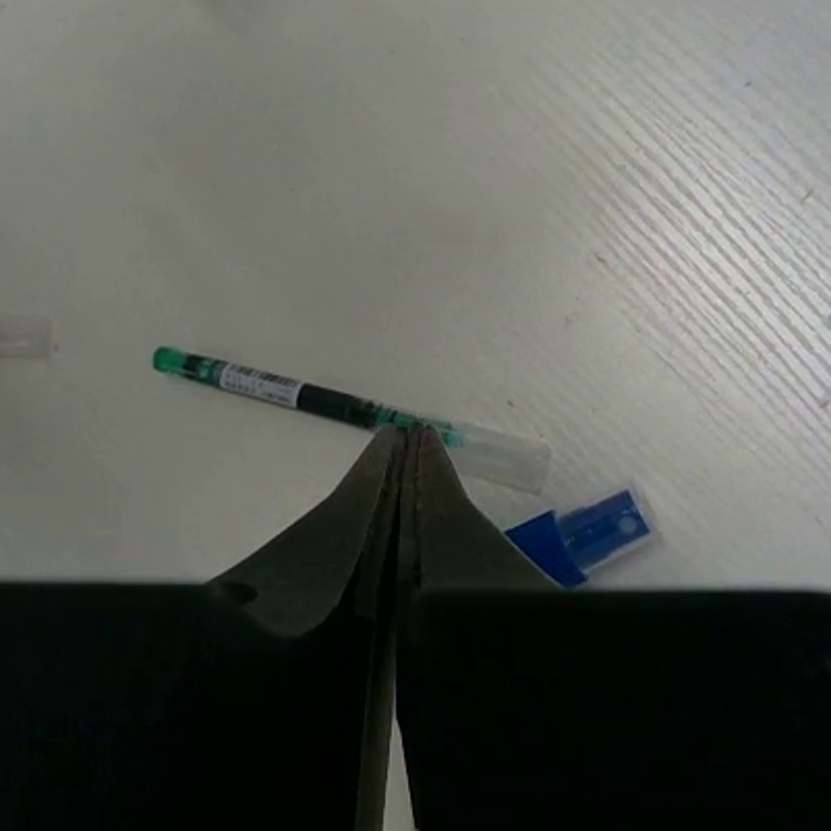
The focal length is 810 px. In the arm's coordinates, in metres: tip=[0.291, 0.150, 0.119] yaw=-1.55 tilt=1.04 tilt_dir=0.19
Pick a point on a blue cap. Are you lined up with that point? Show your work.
Blue cap: pixel (570, 541)
Where the gripper would land if lowered vertically: (518, 453)
Error right in the picture ≈ 0.018 m
Error up in the picture ≈ -0.024 m
Picture right, in the arm's axes = (cos(yaw), sin(yaw)) = (cos(-1.55), sin(-1.55)) = (0.021, -1.000)
Picture up, in the arm's axes = (-sin(yaw), cos(yaw)) = (1.000, 0.021)
Move = error right × picture right + error up × picture up = 0.018 × (0.021, -1.000) + (-0.024) × (1.000, 0.021) = (-0.024, -0.019) m
Target = tip + move = (0.291, 0.150) + (-0.024, -0.019) = (0.267, 0.131) m
Length of the move = √((-0.024)² + (-0.019)²) = 0.031 m
Lined up (within 0.02 m)? 0.031 ≥ 0.02, so no
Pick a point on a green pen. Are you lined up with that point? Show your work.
Green pen: pixel (506, 459)
Where the gripper would land if lowered vertically: (518, 453)
Error right in the picture ≈ -0.004 m
Error up in the picture ≈ -0.002 m
Picture right, in the arm's axes = (cos(yaw), sin(yaw)) = (cos(-1.55), sin(-1.55)) = (0.021, -1.000)
Picture up, in the arm's axes = (-sin(yaw), cos(yaw)) = (1.000, 0.021)
Move = error right × picture right + error up × picture up = -0.004 × (0.021, -1.000) + (-0.002) × (1.000, 0.021) = (-0.002, 0.004) m
Target = tip + move = (0.291, 0.150) + (-0.002, 0.004) = (0.289, 0.154) m
Length of the move = √((-0.002)² + 0.004²) = 0.004 m
Lined up (within 0.02 m)? 0.004 < 0.02, so yes
